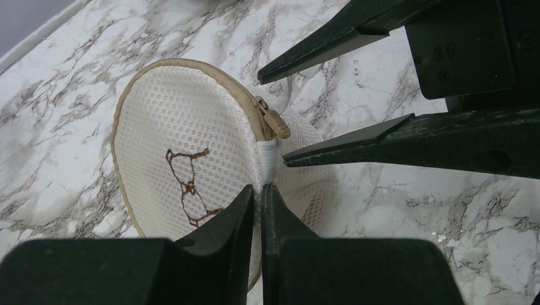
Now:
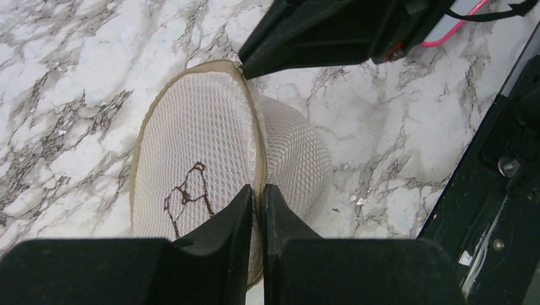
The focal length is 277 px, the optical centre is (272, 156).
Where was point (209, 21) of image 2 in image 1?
[275, 45]
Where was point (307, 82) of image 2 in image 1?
[382, 103]
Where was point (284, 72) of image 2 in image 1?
[355, 93]
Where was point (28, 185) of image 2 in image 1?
[112, 208]
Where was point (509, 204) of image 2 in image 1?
out of view
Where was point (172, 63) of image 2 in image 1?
hidden
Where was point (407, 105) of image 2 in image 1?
hidden
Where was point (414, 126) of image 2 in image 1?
hidden
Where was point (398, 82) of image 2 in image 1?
hidden
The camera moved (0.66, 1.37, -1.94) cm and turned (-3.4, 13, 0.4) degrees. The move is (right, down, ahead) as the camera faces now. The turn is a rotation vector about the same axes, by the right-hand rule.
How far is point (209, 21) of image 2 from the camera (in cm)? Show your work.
Same point in image 1: (275, 45)
Lens distortion: small
With the camera's turn undone = (275, 45) rotated by (3.4, -13, -0.4) degrees = (210, 23)
Shift in y = 23 - 21 = 2 px, too small to triangulate
Depth by eye ≈ 37.6 cm
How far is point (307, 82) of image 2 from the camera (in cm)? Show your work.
Same point in image 1: (382, 103)
Lens distortion: small
With the camera's turn undone = (382, 103) rotated by (3.4, -13, -0.4) degrees = (315, 89)
Shift in x = 315 - 307 = 8 px, too small to triangulate
Depth by eye ≈ 35.9 cm
